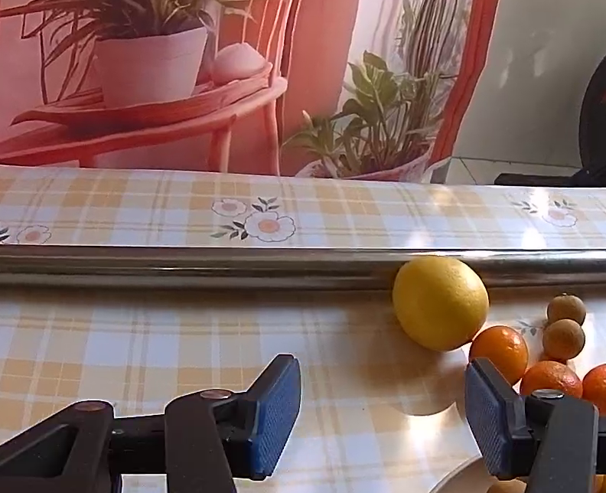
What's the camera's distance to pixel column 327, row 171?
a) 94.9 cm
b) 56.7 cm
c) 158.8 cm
a

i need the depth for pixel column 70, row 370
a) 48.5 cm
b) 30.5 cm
b

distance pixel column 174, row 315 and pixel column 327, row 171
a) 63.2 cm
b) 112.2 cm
a

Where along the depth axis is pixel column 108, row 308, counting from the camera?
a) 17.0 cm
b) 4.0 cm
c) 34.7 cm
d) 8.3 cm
c

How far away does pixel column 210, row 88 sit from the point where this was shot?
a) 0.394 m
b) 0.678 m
b

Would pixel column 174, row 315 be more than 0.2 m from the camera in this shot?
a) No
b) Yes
b

